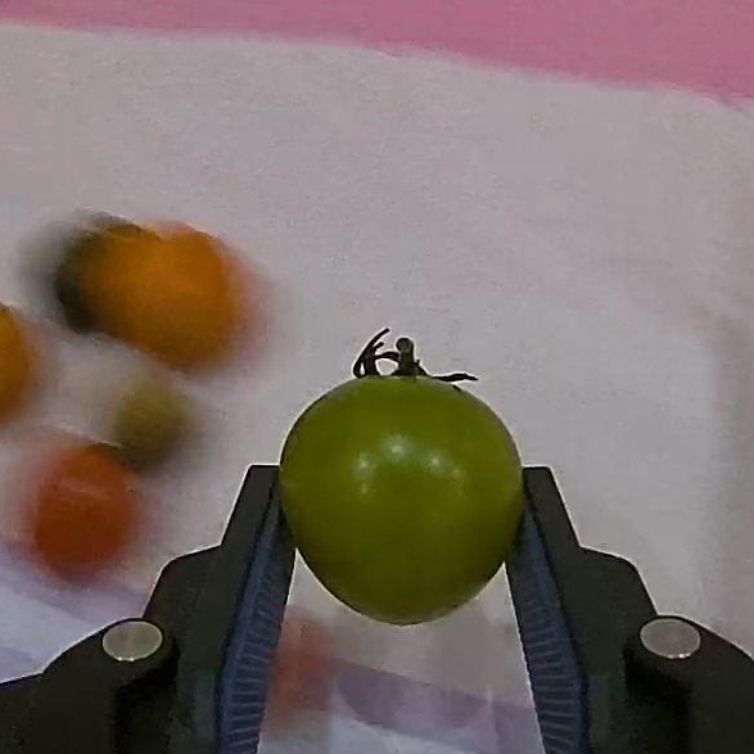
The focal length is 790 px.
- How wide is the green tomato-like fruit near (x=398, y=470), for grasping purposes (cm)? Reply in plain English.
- The true width of the green tomato-like fruit near (x=398, y=470) is 3.5 centimetres.
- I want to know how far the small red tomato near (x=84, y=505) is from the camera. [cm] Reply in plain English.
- Relative to the camera, the small red tomato near (x=84, y=505) sits at a depth of 15.3 centimetres.
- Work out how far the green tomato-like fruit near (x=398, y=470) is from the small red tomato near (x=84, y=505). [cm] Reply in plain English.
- The real-world distance between the green tomato-like fruit near (x=398, y=470) and the small red tomato near (x=84, y=505) is approximately 8.8 centimetres.
